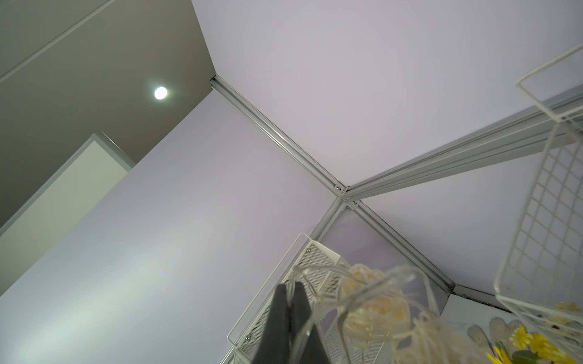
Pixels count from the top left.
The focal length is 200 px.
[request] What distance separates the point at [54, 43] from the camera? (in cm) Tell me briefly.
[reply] Approximately 107.4 centimetres.
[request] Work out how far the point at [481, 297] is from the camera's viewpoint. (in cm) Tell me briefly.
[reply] The camera is 51.4 centimetres from the point at [481, 297].
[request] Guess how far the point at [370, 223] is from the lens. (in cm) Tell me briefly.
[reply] Somewhere near 62.0 centimetres.
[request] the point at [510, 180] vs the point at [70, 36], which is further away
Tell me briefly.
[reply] The point at [70, 36].
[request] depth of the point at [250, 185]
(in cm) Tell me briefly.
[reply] Around 62.0 centimetres.
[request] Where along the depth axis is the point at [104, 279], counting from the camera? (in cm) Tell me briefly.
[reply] That's 53.1 centimetres.
